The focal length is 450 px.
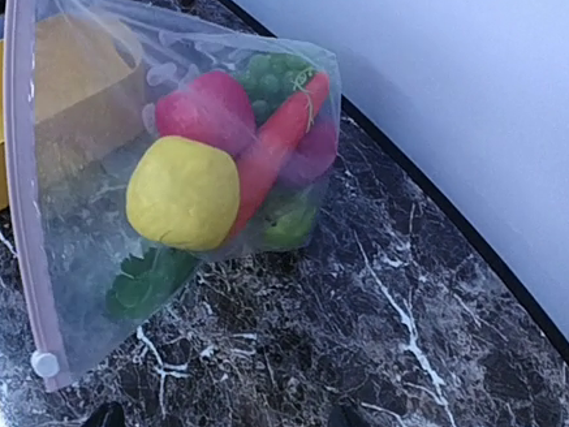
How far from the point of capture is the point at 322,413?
39.5 centimetres

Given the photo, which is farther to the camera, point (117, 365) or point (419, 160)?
point (419, 160)

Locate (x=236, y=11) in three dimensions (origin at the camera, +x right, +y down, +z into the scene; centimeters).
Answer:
(-7.8, -35.8, 73.1)

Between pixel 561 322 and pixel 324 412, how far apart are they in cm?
31.0

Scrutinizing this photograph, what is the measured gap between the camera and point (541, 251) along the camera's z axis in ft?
1.501

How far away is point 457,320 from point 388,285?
88 mm

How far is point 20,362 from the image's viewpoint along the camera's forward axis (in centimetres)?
38.6

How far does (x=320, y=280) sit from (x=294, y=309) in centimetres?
4.3

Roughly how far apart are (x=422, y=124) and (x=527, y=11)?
216 millimetres

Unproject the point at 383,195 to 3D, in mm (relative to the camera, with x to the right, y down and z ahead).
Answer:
(121, -21, 537)

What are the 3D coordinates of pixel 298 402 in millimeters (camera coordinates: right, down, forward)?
(17, 179, 399)

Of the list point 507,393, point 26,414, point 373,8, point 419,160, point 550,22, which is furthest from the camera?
point 419,160

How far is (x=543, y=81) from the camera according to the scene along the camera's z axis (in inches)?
14.42

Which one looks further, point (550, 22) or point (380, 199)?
point (380, 199)

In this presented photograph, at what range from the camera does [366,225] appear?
0.513 m

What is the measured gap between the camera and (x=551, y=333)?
0.470 meters

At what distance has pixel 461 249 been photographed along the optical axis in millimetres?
504

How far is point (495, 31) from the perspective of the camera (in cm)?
38.7

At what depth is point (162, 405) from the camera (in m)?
0.385

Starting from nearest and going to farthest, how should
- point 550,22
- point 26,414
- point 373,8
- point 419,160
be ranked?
1. point 550,22
2. point 26,414
3. point 373,8
4. point 419,160

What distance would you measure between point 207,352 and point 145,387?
0.071m

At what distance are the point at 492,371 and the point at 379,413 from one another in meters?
0.136

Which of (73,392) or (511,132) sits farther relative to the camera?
(511,132)
